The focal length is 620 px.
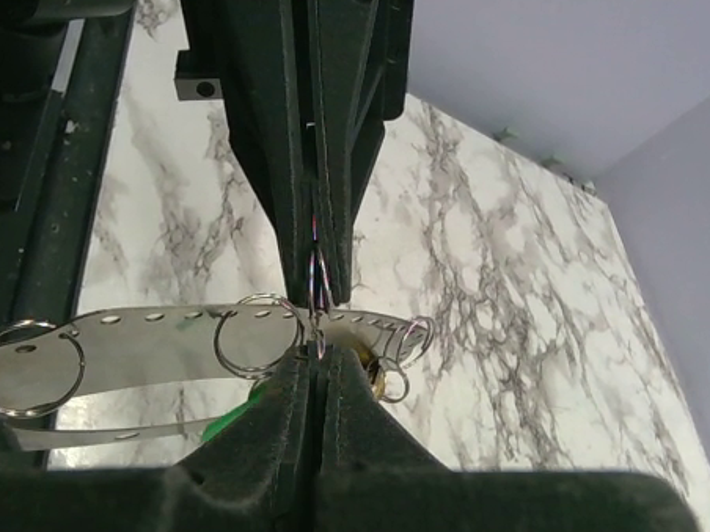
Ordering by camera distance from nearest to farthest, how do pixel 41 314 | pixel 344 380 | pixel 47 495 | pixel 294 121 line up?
pixel 47 495 → pixel 344 380 → pixel 294 121 → pixel 41 314

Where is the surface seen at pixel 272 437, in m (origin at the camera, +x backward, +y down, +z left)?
(-0.088, 0.025, 0.012)

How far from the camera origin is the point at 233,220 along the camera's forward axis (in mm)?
461

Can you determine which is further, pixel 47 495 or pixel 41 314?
pixel 41 314

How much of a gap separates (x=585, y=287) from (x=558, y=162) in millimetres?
269

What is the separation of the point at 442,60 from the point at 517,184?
0.18 metres

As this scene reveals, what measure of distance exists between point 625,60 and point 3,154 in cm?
73.2

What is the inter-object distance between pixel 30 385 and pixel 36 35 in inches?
10.80

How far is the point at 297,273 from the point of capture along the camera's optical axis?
0.525ft

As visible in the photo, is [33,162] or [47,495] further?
[33,162]

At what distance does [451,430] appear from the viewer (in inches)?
19.08

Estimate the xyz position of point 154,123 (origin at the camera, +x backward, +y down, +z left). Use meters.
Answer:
(-0.466, -0.108, 0.151)

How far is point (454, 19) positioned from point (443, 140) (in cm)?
14.4

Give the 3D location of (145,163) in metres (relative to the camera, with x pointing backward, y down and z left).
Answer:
(-0.439, -0.073, 0.150)

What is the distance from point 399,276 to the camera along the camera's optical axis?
54.3 centimetres

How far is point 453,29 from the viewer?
0.74 metres

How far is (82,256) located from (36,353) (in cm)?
24.9

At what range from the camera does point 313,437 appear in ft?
0.30

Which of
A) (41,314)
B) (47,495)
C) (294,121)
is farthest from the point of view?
(41,314)

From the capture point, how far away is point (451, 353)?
533 mm

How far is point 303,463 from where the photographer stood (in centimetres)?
8.0

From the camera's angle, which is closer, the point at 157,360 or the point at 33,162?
the point at 157,360

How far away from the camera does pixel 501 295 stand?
2.055ft
